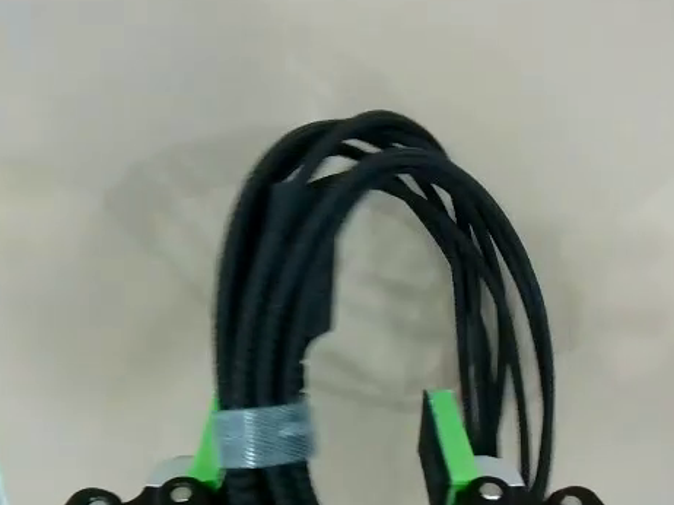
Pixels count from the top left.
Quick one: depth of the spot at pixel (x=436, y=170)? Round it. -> 6 inches
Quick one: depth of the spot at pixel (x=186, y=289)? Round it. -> 8 inches
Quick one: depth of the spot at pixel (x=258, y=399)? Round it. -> 4 inches
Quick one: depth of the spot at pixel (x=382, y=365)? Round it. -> 8 inches
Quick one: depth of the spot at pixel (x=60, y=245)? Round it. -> 8 inches
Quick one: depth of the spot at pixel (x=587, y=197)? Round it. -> 8 inches
